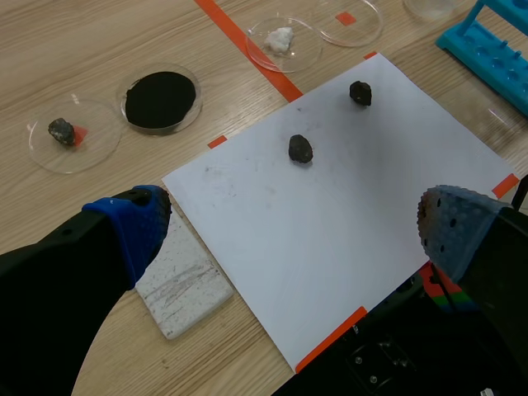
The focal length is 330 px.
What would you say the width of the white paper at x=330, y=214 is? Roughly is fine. 8 inches
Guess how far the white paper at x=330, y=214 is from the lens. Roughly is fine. 12 inches
